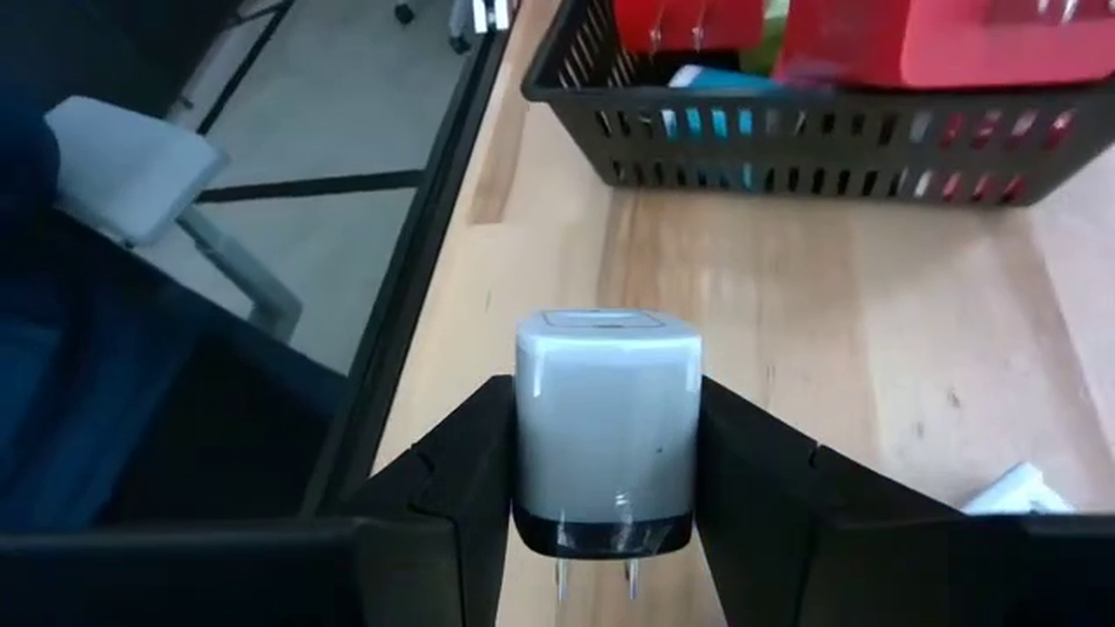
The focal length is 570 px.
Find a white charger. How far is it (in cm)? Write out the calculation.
Position in the image: (605, 359)
Edges: (518, 451), (696, 454)
Size in pixels = √((696 - 518)² + (454 - 451)²) = 178 px
Physical size ≈ 2.7 cm
Distance from the camera = focal length · physical size / size in pixels = 570 · 2.7 / 178 = 8.6 cm
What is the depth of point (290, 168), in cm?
168.9
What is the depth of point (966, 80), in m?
0.12
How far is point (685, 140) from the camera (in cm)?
17.4
